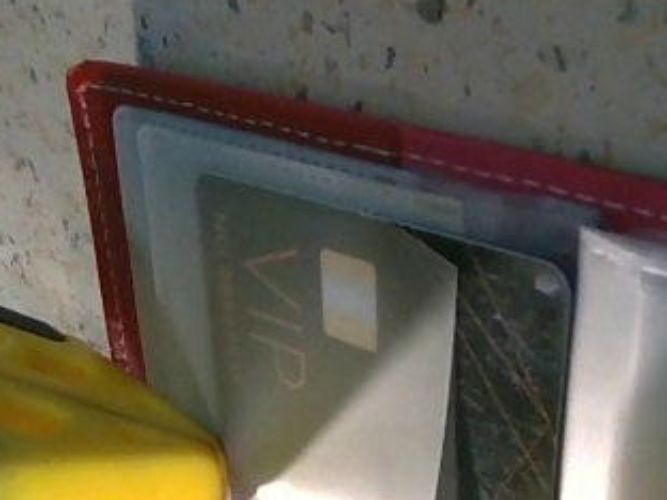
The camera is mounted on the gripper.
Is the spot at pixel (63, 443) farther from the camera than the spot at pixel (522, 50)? Yes.
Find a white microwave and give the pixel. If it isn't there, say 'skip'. skip
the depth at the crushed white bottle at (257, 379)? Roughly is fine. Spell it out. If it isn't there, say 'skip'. skip
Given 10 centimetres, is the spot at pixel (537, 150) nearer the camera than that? Yes.
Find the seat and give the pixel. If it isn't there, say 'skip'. skip
